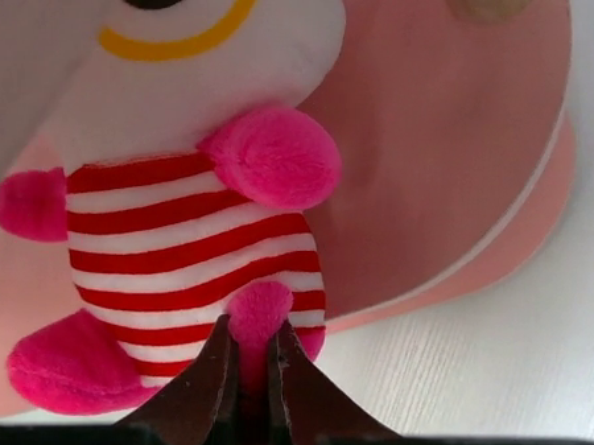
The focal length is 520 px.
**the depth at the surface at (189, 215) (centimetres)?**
13.8 cm

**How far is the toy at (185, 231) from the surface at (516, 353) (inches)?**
10.5 in

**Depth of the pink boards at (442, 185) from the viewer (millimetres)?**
171 mm

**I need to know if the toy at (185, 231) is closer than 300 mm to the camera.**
yes

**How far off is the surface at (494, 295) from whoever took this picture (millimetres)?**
339 mm

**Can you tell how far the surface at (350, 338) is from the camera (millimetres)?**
382 mm

